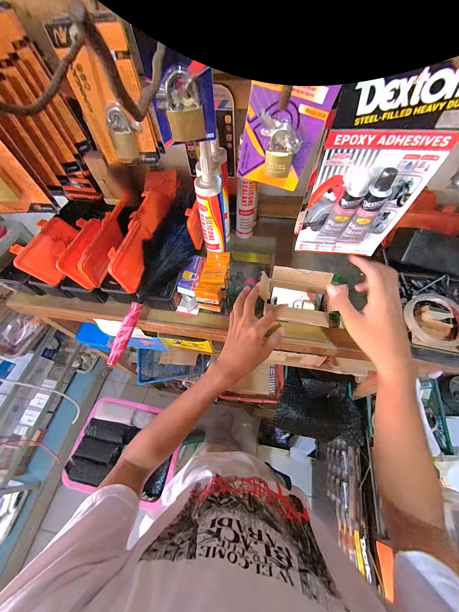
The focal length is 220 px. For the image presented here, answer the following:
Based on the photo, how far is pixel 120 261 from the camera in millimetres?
410

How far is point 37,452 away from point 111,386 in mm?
465

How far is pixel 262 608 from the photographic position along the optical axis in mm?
183

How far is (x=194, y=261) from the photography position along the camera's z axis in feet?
1.653

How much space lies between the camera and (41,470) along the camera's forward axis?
3.793 ft

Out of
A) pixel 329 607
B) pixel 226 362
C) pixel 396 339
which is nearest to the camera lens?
pixel 329 607

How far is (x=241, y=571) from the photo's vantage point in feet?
0.701

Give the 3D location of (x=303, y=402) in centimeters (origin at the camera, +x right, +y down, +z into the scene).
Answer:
(24.7, 32.5, 73.1)

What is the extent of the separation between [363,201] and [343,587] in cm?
42.6

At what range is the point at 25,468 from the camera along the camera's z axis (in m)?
1.163

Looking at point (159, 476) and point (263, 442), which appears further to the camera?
point (263, 442)

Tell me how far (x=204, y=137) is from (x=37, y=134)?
0.157 m

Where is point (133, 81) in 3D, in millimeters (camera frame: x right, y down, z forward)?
(-88, -206, 200)

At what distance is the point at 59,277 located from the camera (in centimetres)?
47.4

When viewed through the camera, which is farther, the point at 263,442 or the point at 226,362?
the point at 263,442

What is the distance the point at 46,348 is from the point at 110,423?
1.867 ft

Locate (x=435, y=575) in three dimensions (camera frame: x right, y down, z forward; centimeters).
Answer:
(20.9, 27.4, 22.2)

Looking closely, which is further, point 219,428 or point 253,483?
point 219,428

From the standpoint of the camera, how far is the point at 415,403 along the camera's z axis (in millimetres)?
303

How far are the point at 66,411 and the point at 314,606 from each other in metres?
1.620

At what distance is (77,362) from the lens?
1.368 meters

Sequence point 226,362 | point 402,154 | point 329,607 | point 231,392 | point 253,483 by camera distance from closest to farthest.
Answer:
point 402,154
point 329,607
point 226,362
point 253,483
point 231,392

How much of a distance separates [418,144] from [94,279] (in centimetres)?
50.6
